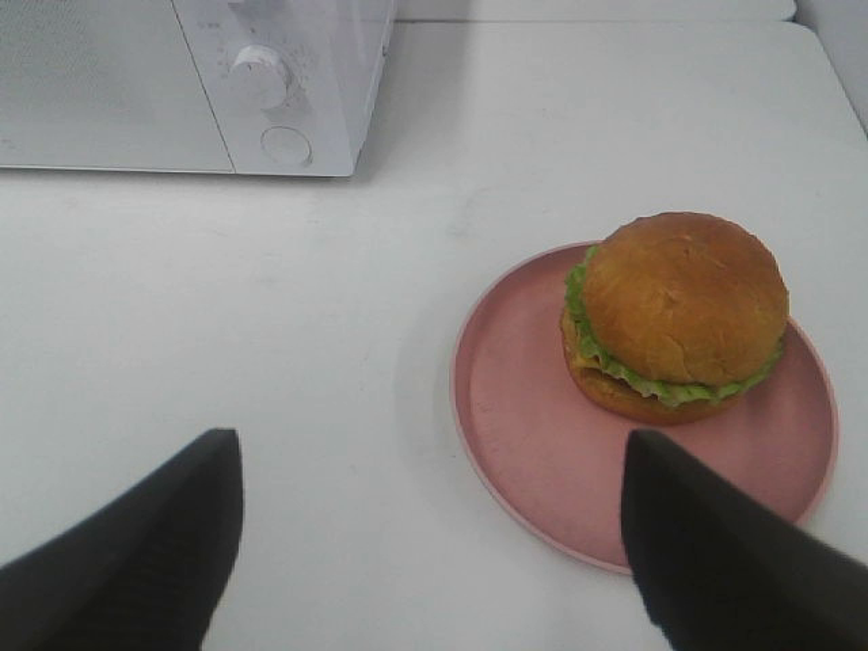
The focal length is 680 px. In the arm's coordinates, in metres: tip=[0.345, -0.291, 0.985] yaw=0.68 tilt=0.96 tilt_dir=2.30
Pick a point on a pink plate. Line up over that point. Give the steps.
Pink plate: pixel (543, 433)
Where the gripper would land: below the image
Gap right in the image: about 0.055 m
Gap up in the image: about 0.115 m
Image right, in the arm's axes = (cos(yaw), sin(yaw)) = (cos(0.68), sin(0.68)) = (0.778, 0.629)
Image up, in the arm's axes = (-sin(yaw), cos(yaw)) = (-0.629, 0.778)
Move = gap right * image right + gap up * image up = 0.055 * (0.778, 0.629) + 0.115 * (-0.629, 0.778) = (-0.030, 0.124) m
Goal = tip + move = (0.345, -0.291) + (-0.030, 0.124) = (0.315, -0.167) m
Length of the move = sqrt((-0.030)^2 + 0.124^2) = 0.128 m
Lined up already (within 0.02 m)? 0.128 >= 0.02, so no
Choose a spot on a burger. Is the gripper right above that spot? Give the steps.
Burger: pixel (673, 315)
Where the gripper would land: below the image
Gap right in the image: about 0.111 m
Gap up in the image: about 0.137 m
Image right, in the arm's axes = (cos(yaw), sin(yaw)) = (cos(0.68), sin(0.68)) = (0.778, 0.629)
Image up, in the arm's axes = (-sin(yaw), cos(yaw)) = (-0.629, 0.778)
Move = gap right * image right + gap up * image up = 0.111 * (0.778, 0.629) + 0.137 * (-0.629, 0.778) = (0.000, 0.176) m
Goal = tip + move = (0.345, -0.291) + (0.000, 0.176) = (0.345, -0.115) m
Length of the move = sqrt(0.000^2 + 0.176^2) = 0.176 m
Lined up (within 0.02 m)? 0.176 >= 0.02, so no
